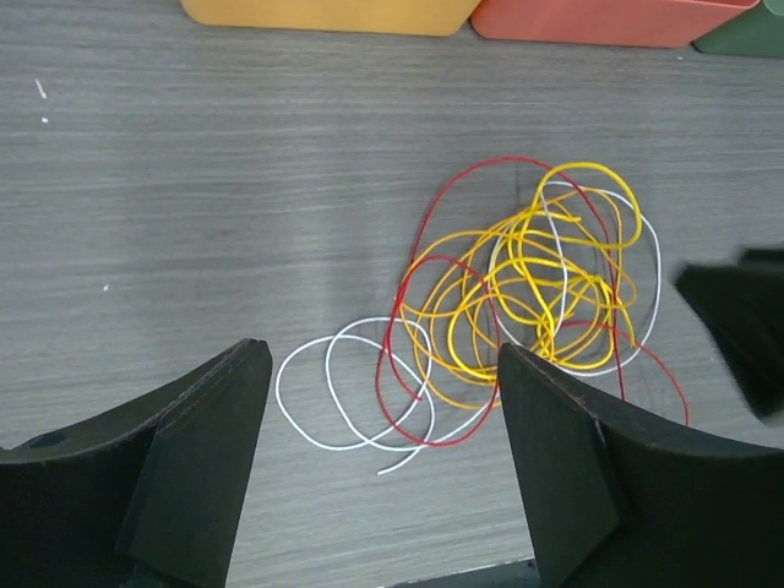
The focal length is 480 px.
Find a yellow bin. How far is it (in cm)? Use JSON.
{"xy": [442, 18], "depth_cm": 30.0}
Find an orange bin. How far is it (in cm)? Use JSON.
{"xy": [638, 23], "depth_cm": 32.1}
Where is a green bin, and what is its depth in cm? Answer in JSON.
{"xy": [755, 33], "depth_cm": 34.0}
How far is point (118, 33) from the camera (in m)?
0.28
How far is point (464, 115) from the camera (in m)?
0.33
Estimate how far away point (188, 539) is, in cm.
9.0
